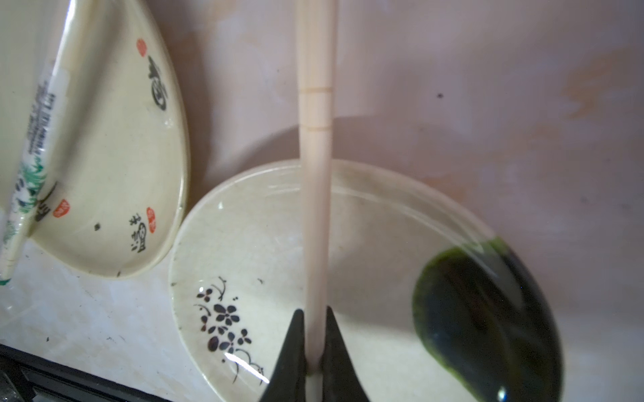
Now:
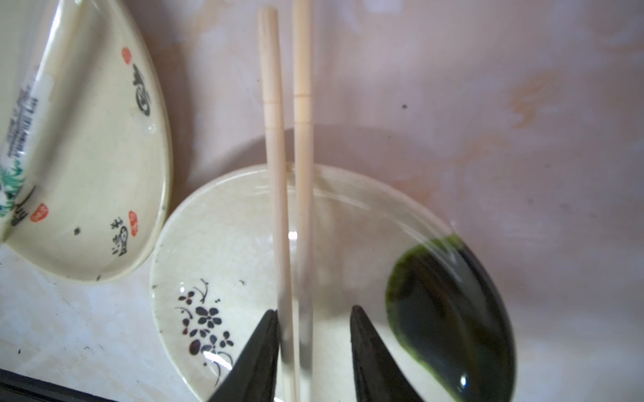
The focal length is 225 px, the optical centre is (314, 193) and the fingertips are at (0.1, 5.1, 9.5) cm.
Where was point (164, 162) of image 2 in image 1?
[182, 158]
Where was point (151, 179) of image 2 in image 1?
[169, 176]
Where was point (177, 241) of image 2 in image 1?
[195, 239]
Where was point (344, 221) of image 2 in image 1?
[370, 221]
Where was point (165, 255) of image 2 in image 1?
[183, 253]
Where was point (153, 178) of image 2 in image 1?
[171, 175]
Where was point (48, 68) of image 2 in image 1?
[64, 63]
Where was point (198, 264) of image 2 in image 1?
[216, 262]
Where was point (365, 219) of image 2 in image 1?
[394, 218]
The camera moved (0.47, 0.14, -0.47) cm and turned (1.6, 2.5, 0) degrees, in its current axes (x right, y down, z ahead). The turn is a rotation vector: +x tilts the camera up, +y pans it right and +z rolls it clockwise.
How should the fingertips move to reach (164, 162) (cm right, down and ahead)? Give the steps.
Match in image 1: (182, 158)
Lens distortion: small
Without the rotation = (182, 158) rotated by (-1.6, -2.5, 0) degrees = (169, 164)
Shift in x = 169 - 164 = 5 px, too small to triangulate
Estimated depth ~ 8.3 cm
Right of the camera = (x - centre x) * depth / focal length = (164 - 314) * 8.3 / 225 = -5.5 cm
Down from the camera = (y - centre y) * depth / focal length = (162 - 193) * 8.3 / 225 = -1.1 cm
From the fingertips = (right, down, depth) - fingertips = (-5.5, -1.1, 8.3) - (0.1, 5.1, 9.5) = (-5.6, -6.2, -1.2) cm
Is that point where the fingertips would close? no
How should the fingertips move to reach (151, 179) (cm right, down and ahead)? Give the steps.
Match in image 1: (169, 176)
Lens distortion: small
Without the rotation = (169, 176) rotated by (-1.6, -2.5, 0) degrees = (155, 182)
Shift in x = 155 - 151 = 4 px, too small to triangulate
Estimated depth ~ 9.8 cm
Right of the camera = (x - centre x) * depth / focal length = (151 - 314) * 9.8 / 225 = -7.1 cm
Down from the camera = (y - centre y) * depth / focal length = (179 - 193) * 9.8 / 225 = -0.6 cm
From the fingertips = (right, down, depth) - fingertips = (-7.1, -0.6, 9.8) - (0.1, 5.1, 9.5) = (-7.2, -5.7, 0.3) cm
Is that point where the fingertips would close? no
